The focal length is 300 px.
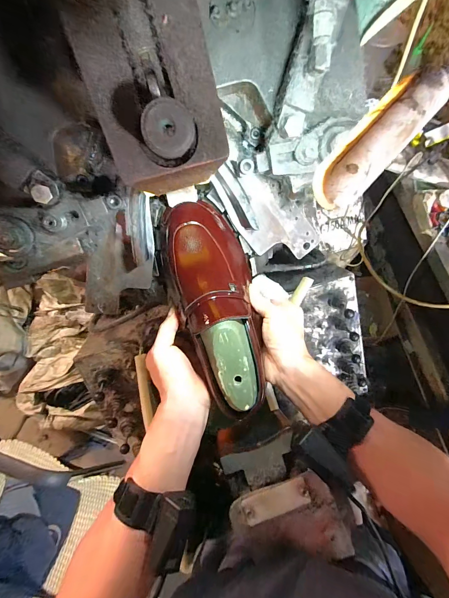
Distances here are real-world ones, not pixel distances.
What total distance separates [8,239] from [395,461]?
0.462m

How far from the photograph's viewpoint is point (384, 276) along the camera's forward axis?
4.335 ft

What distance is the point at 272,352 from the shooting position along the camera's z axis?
362mm

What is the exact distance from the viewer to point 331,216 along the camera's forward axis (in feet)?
2.916

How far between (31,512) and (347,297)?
3.847ft

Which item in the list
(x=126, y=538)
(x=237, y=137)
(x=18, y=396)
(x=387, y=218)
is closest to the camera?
(x=126, y=538)

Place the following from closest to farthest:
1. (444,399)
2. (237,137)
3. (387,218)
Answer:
(237,137)
(444,399)
(387,218)

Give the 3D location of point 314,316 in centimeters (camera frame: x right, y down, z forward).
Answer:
(22.1, 4.1, 72.5)

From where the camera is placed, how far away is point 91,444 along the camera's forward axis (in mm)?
1530

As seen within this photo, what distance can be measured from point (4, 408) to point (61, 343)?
0.735 m

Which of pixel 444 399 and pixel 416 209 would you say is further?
pixel 444 399

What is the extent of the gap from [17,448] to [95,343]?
26.42 inches

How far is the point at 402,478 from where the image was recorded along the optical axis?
342mm

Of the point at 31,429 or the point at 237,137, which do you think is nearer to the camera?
the point at 237,137

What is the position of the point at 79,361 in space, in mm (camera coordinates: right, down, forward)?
(-318, 137, 660)

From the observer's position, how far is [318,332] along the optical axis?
0.740 meters

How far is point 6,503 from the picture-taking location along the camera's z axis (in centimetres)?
98.3

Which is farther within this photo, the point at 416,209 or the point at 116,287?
the point at 416,209

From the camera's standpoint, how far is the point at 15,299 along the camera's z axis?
1646 millimetres

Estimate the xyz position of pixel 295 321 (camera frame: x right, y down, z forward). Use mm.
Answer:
(90, 28, 373)

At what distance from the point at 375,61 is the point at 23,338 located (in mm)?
2060

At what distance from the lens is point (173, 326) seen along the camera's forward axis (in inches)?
14.54

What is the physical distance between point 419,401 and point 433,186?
0.898m
